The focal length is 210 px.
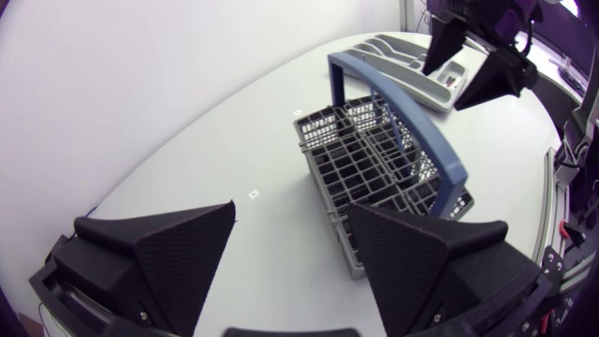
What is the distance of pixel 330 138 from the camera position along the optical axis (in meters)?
0.269

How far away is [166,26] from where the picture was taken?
0.429 meters

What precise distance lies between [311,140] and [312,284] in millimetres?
199

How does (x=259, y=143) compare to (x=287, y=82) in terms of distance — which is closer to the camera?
(x=259, y=143)

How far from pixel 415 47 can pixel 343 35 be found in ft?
1.299

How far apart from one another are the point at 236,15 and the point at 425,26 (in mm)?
1365

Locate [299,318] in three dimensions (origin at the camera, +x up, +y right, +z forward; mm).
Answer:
(-225, 11, 223)

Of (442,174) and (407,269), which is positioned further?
(442,174)

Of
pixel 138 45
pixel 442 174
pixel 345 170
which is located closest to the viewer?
pixel 442 174

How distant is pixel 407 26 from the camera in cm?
76.9

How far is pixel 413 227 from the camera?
53mm

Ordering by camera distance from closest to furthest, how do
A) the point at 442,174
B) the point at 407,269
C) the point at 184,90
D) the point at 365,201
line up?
the point at 407,269 < the point at 442,174 < the point at 365,201 < the point at 184,90

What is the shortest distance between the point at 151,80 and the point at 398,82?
648mm

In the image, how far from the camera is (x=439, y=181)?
186 millimetres

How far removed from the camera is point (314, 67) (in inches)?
25.88

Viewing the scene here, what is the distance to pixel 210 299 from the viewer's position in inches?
10.26

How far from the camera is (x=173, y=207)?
1.328 ft

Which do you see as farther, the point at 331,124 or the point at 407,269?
the point at 331,124

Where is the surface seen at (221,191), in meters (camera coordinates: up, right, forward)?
(-0.077, -0.139, 0.404)

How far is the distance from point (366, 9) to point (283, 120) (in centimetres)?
86.4

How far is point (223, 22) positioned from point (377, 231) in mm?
665

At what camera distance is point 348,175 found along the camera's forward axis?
0.226 metres

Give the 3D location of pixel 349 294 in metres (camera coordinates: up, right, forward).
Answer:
(-0.190, 0.079, 0.231)
